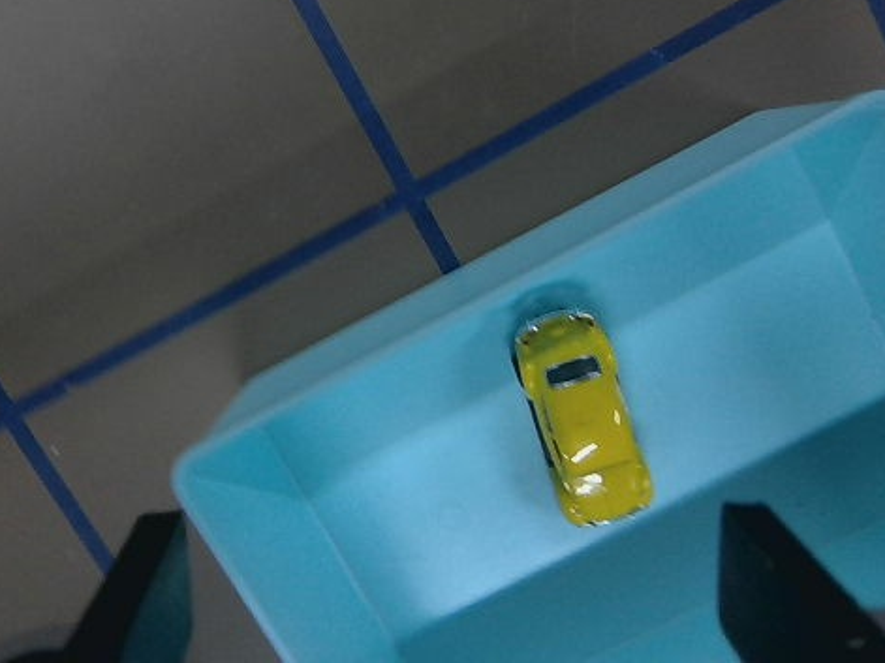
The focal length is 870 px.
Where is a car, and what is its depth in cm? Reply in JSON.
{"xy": [564, 363], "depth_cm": 41.0}
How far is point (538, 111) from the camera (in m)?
0.428
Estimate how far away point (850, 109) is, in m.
0.329
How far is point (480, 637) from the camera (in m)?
0.467
